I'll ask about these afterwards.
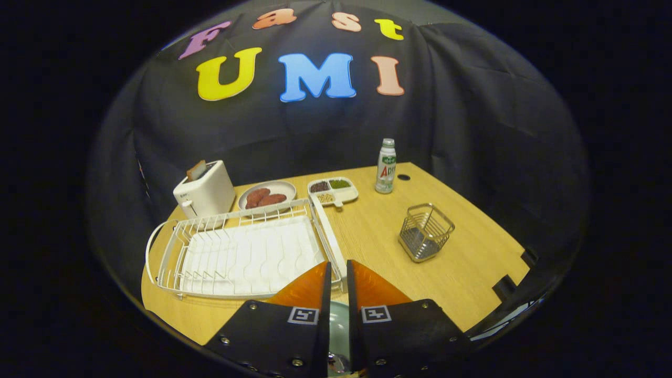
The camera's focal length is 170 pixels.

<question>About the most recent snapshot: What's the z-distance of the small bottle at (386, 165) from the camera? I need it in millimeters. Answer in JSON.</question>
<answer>{"estimate_mm": 507}</answer>
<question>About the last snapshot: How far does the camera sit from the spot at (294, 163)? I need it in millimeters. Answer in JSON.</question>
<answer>{"estimate_mm": 773}</answer>
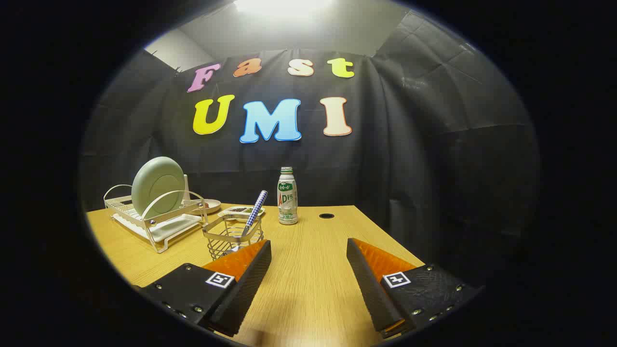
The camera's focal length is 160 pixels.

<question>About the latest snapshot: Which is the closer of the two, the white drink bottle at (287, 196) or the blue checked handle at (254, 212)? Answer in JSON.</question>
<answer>{"estimate": "blue checked handle"}</answer>
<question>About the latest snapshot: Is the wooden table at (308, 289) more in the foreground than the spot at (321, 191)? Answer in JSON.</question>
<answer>{"estimate": true}</answer>
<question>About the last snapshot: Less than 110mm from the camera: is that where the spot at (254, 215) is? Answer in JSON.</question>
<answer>{"estimate": false}</answer>
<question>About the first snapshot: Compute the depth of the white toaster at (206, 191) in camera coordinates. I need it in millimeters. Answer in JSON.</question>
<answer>{"estimate_mm": 358}</answer>
